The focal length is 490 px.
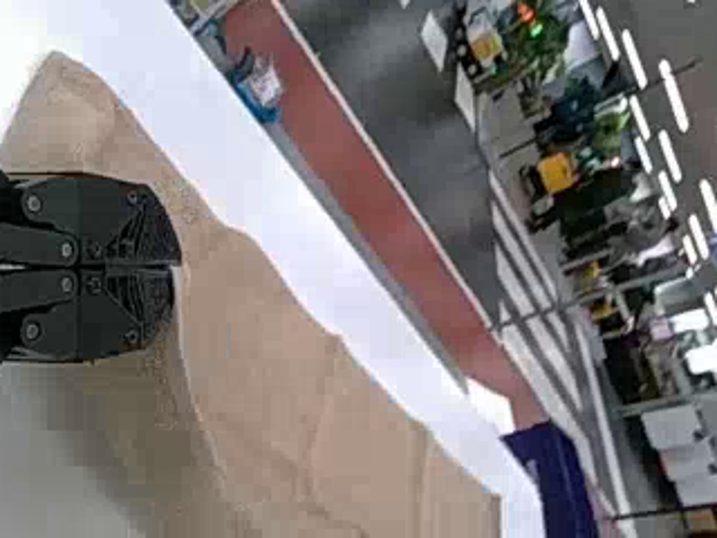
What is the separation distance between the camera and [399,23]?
17.975 feet

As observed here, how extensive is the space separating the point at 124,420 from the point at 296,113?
240.3cm

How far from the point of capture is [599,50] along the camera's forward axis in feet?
33.711

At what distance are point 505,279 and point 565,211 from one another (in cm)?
298.6

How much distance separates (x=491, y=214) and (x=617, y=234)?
298.6cm

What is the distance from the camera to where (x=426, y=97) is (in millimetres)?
5212

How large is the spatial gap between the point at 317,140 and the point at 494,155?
206.26 inches

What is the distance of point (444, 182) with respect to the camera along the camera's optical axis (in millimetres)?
4495

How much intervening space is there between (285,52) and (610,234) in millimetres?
6505

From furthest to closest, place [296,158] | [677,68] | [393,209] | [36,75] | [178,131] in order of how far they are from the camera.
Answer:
[677,68] > [393,209] > [296,158] > [178,131] > [36,75]

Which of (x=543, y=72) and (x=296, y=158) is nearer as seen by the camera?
(x=296, y=158)

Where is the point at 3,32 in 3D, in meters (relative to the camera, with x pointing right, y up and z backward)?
(-0.262, 0.175, -0.345)

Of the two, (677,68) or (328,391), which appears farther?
(677,68)

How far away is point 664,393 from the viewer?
774.4cm

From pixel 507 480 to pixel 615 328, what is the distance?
8098 millimetres

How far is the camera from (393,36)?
16.292ft

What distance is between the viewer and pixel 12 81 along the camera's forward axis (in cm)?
33.9

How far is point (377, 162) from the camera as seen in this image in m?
3.242

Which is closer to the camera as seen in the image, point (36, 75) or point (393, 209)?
point (36, 75)

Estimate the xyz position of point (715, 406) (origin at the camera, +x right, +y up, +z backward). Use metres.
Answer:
(5.443, -2.104, -7.512)

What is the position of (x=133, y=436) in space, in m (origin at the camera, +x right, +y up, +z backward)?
(-0.146, -0.109, -0.309)

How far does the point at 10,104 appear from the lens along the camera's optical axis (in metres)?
0.333

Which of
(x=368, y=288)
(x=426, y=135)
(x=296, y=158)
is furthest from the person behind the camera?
(x=426, y=135)
